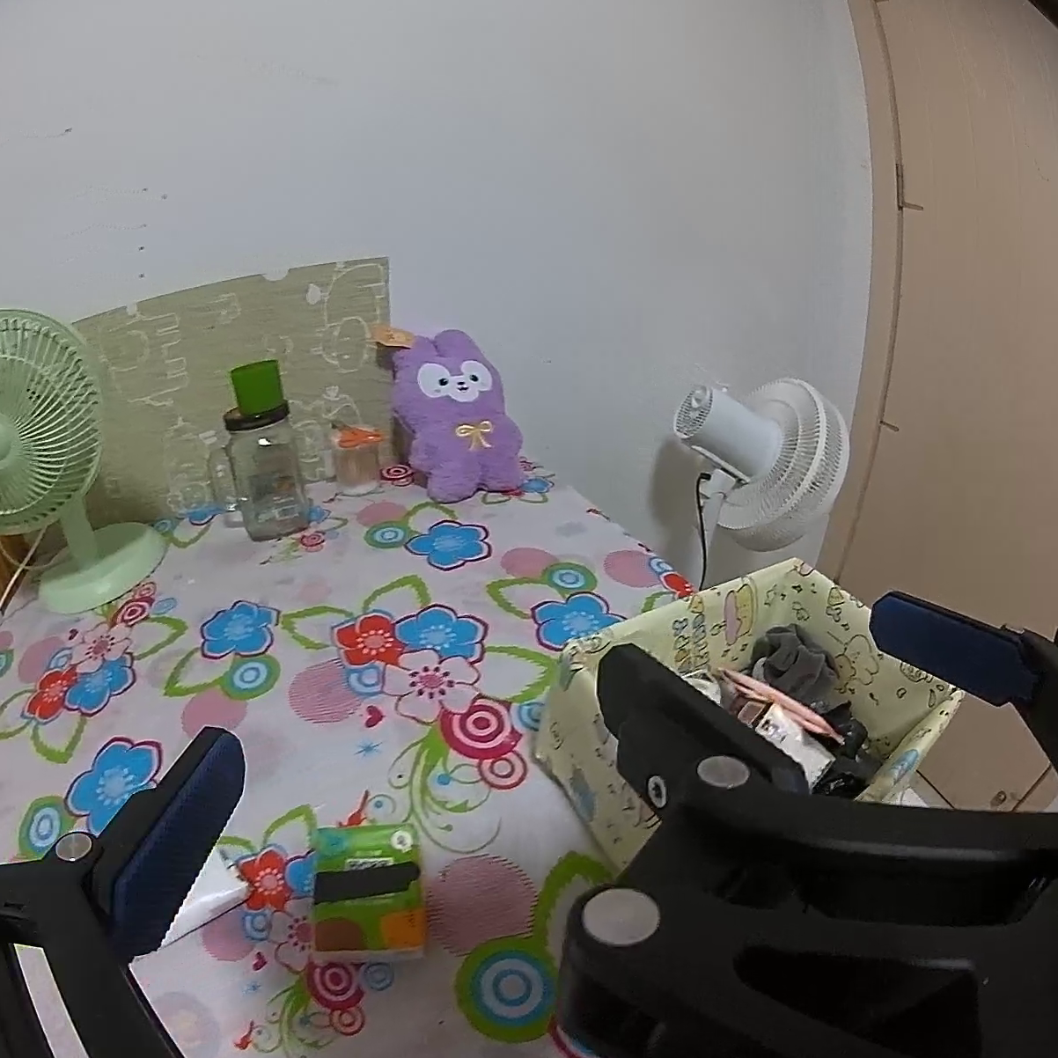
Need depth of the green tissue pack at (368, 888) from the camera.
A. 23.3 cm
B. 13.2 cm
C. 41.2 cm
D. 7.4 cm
A

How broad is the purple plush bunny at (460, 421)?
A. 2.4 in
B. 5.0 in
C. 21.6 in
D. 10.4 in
B

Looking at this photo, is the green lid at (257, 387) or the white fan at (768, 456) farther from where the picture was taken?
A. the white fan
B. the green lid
A

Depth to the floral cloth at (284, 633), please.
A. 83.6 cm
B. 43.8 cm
B

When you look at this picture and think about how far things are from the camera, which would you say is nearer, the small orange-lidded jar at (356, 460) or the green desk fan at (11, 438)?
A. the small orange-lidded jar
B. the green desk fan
B

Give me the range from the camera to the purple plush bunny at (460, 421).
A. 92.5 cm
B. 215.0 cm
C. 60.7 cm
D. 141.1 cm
C

